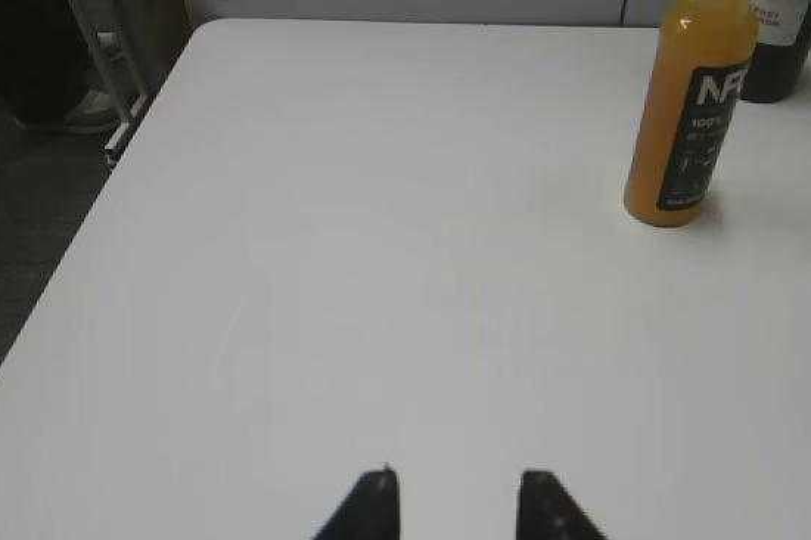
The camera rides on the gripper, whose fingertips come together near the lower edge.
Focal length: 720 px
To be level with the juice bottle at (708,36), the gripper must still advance 13.3 inches.
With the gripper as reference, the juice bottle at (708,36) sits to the right.
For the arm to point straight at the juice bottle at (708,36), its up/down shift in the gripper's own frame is 3.4 inches up.
